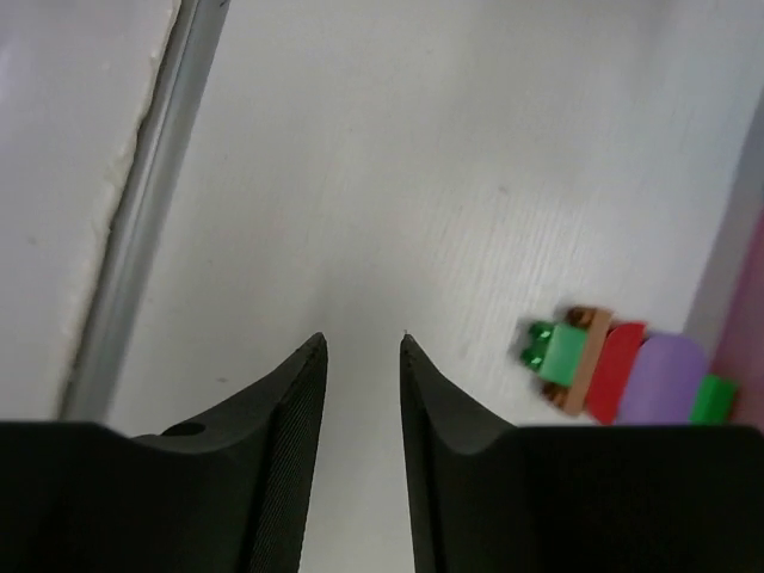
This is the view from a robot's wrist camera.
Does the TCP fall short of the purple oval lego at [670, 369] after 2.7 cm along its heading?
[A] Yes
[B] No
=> [A]
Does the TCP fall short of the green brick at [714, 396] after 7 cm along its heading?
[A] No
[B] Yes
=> [A]
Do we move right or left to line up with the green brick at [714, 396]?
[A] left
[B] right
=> [B]
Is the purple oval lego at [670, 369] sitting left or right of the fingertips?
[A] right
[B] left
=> [A]
